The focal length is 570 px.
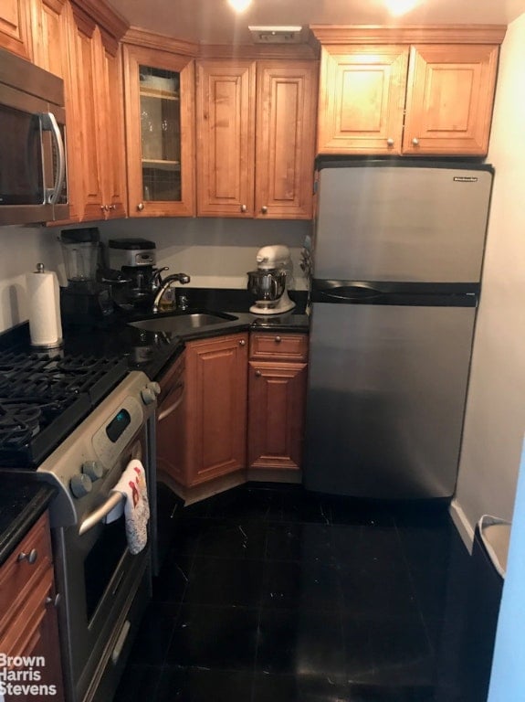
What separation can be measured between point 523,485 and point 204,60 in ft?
8.61

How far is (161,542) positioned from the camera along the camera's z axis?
2234 mm

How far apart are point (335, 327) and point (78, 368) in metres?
1.27

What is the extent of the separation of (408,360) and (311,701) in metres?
1.50

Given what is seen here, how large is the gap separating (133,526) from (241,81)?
2180mm

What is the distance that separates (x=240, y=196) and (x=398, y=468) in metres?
1.59

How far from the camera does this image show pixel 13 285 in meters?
2.29

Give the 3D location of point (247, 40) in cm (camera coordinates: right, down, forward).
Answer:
(-7, -147, 269)

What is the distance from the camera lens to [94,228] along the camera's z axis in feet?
9.70

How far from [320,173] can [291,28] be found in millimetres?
623

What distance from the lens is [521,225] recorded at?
221 cm

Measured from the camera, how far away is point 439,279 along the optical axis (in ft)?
8.59

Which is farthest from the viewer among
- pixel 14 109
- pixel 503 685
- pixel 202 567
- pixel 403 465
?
pixel 403 465

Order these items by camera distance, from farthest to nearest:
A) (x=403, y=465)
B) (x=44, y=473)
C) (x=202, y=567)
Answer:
(x=403, y=465) → (x=202, y=567) → (x=44, y=473)

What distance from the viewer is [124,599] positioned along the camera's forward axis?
5.85ft

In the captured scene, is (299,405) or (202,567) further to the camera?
(299,405)

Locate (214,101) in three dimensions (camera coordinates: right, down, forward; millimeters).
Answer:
(-240, -1234, 2816)

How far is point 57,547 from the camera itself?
4.25 ft

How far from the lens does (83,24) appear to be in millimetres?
2158

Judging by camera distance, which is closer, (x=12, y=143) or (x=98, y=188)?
(x=12, y=143)

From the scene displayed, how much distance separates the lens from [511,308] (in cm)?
227

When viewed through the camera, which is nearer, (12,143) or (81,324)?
(12,143)

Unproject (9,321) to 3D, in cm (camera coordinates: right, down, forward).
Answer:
(-101, -12, 226)
